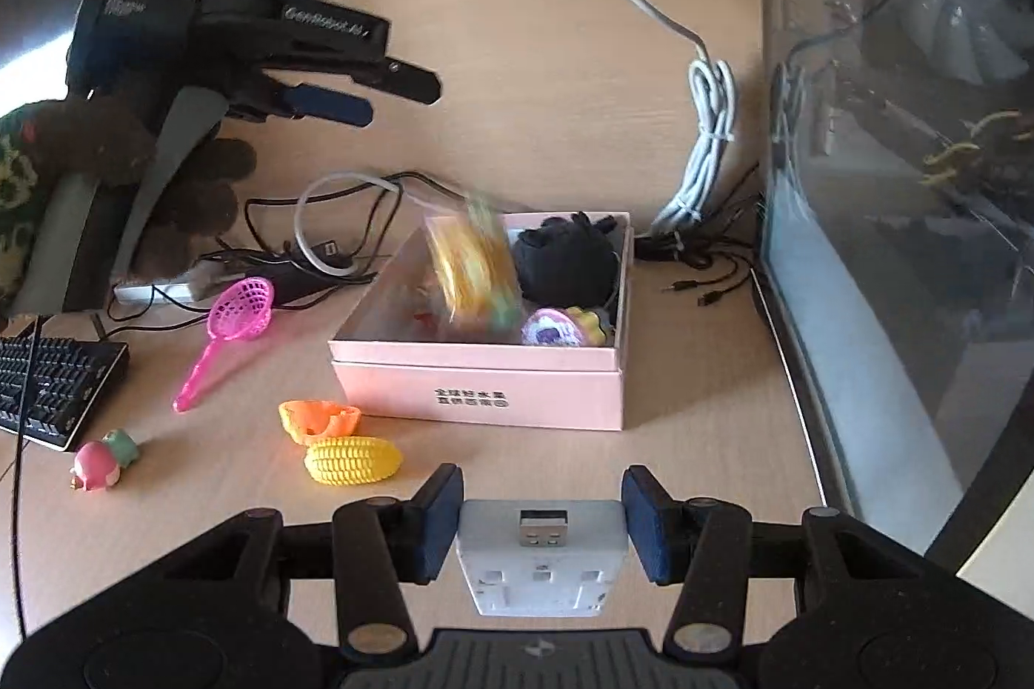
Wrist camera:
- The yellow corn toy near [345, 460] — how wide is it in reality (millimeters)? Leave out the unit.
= 31
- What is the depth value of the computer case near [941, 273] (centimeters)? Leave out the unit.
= 16.4
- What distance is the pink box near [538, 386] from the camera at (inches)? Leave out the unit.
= 13.7
